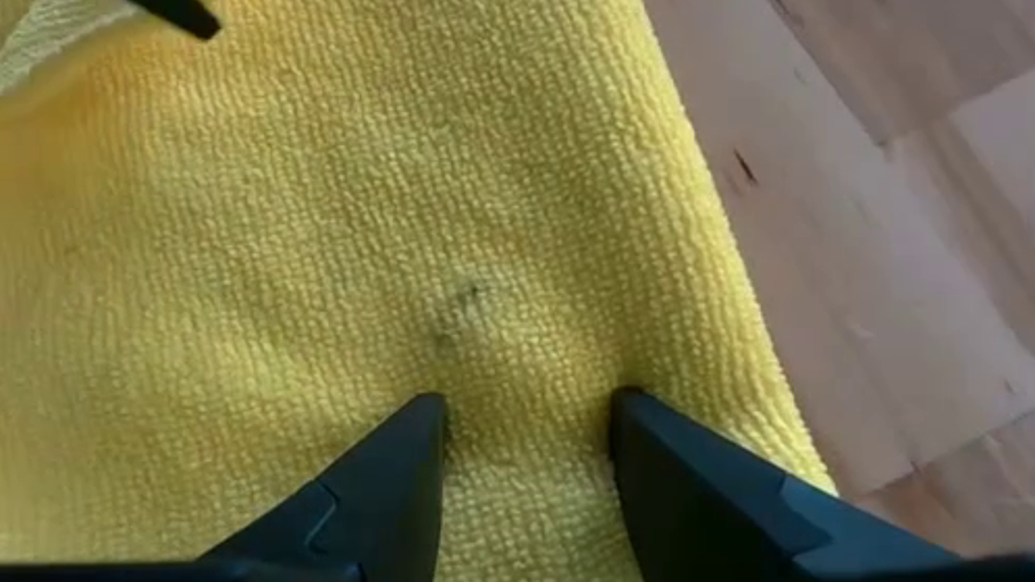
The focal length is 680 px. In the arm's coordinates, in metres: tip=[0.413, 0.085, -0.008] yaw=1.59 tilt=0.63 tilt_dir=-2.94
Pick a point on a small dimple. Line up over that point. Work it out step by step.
Small dimple: at (462, 314)
Where the gripper would land: (536, 421)
Error right in the picture: about -0.011 m
Error up in the picture: about 0.016 m
Picture right, in the arm's axes = (cos(yaw), sin(yaw)) = (cos(1.59), sin(1.59)) = (-0.019, 1.000)
Picture up, in the arm's axes = (-sin(yaw), cos(yaw)) = (-1.000, -0.019)
Move = error right * picture right + error up * picture up = -0.011 * (-0.019, 1.000) + 0.016 * (-1.000, -0.019) = (-0.016, -0.011) m
Goal = tip + move = (0.413, 0.085) + (-0.016, -0.011) = (0.397, 0.074) m
Length of the move = sqrt((-0.016)^2 + (-0.011)^2) = 0.019 m
Lined up already (within 0.02 m)? 0.019 < 0.02, so yes
